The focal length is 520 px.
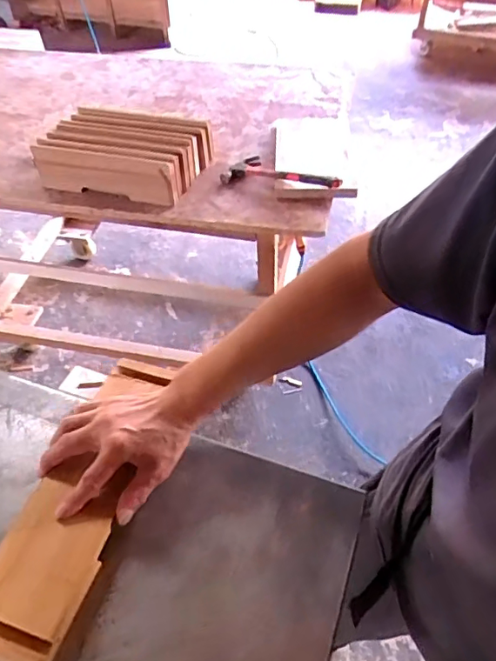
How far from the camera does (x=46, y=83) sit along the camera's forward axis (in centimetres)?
158.4

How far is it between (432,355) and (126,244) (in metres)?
1.35

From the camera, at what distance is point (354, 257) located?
19.89 inches

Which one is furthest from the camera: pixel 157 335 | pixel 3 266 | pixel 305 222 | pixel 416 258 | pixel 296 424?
pixel 157 335

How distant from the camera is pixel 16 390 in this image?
2.111 feet

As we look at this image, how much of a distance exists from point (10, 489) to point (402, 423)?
1.44 m

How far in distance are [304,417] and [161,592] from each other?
119.1 centimetres

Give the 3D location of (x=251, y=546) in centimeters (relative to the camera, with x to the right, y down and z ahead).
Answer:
(0.3, 21.4, 51.8)

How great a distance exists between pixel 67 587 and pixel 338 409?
1.30 m

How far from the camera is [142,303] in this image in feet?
6.94

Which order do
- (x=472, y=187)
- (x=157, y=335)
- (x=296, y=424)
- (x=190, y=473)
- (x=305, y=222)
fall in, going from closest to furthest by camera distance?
(x=472, y=187) → (x=190, y=473) → (x=305, y=222) → (x=296, y=424) → (x=157, y=335)

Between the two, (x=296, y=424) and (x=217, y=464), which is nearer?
(x=217, y=464)

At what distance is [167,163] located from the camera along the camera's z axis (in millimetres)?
1073

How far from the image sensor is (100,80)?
158.1 centimetres

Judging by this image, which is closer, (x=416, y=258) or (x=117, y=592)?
(x=416, y=258)

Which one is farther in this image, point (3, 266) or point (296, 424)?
point (296, 424)

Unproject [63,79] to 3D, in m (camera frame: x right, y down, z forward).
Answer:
(-0.567, -0.769, 1.606)

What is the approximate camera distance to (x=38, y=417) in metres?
0.62

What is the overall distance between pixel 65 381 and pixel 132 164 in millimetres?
933

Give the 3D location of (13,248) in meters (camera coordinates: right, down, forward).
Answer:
(-1.056, -0.370, 2.359)

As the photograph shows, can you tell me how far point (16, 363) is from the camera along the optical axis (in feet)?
6.16

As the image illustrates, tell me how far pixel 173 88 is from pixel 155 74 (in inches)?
3.93

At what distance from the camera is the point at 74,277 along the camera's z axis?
1406 mm
